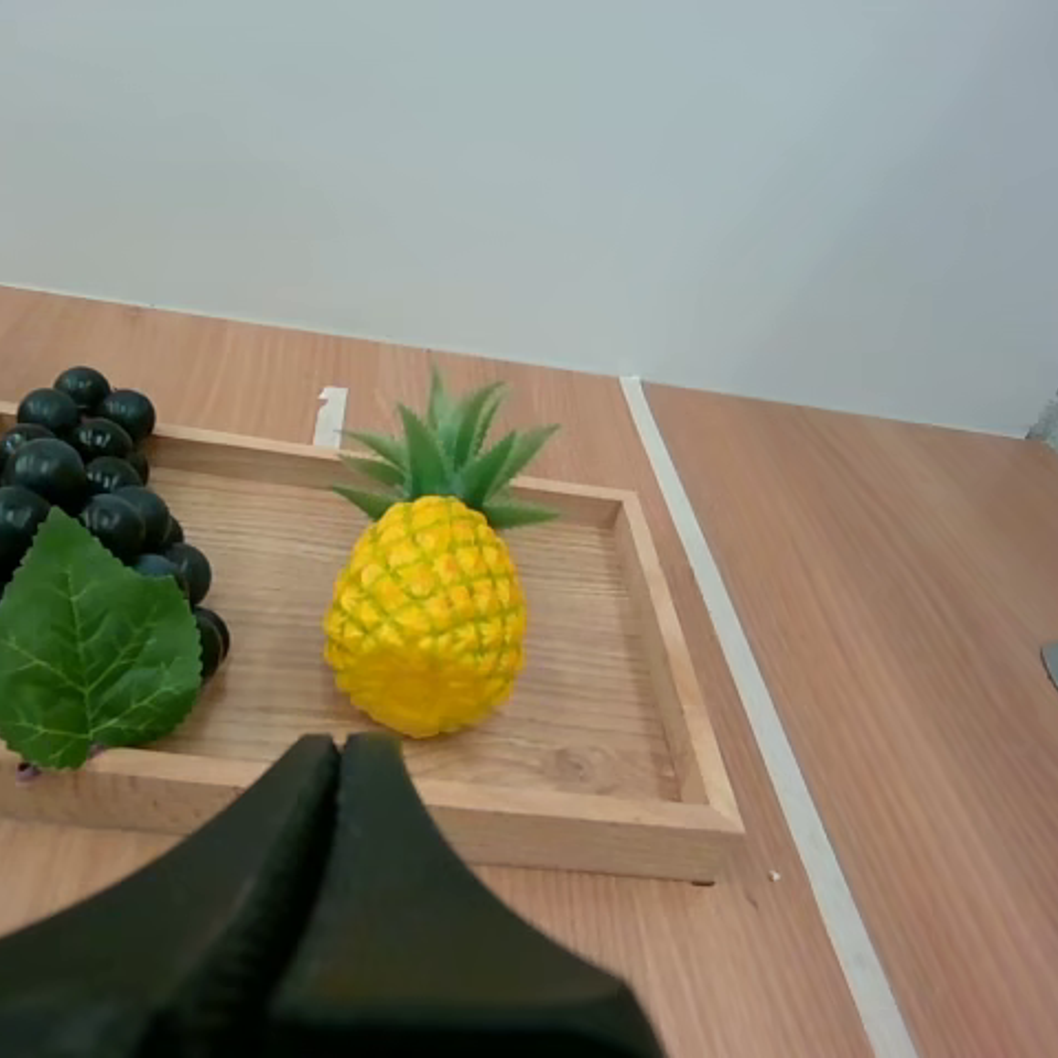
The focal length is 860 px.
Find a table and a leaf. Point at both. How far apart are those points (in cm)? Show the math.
Table: at (924, 574), depth ≈ 38.9 cm
Leaf: at (89, 644), depth ≈ 21.0 cm
Difference in the image plane ≈ 30.8 cm
Depth difference = 38.9 − 21.0 = 17.9 cm
Total distance = √(difference in the image plane² + depth difference²) = √(30.8² + 17.9²) = 35.6 cm
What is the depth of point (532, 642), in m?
0.299
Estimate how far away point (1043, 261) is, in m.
0.455
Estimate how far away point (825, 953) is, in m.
0.234
